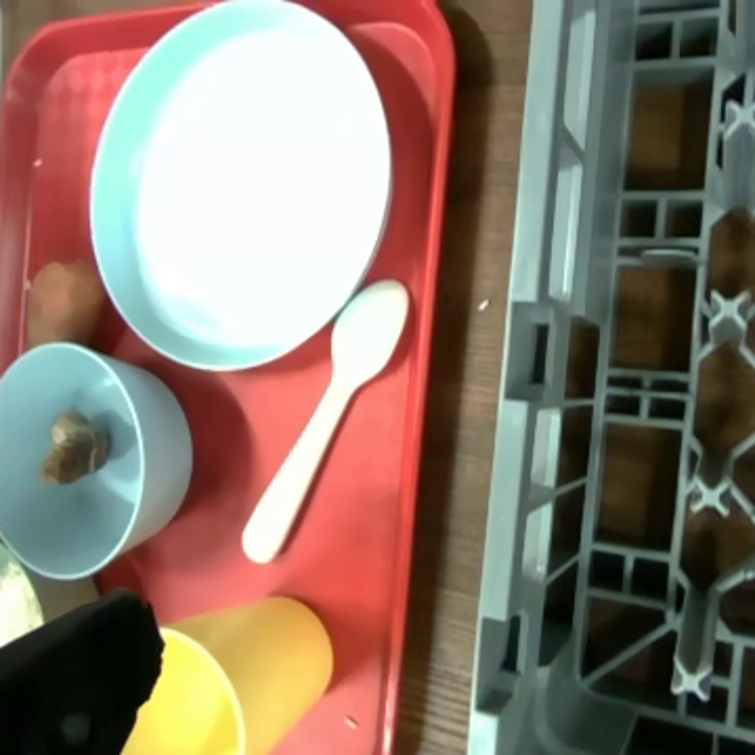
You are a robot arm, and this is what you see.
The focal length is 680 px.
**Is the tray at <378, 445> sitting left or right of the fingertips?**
left

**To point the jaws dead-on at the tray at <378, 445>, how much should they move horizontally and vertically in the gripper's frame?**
46 mm to the left, 95 mm down

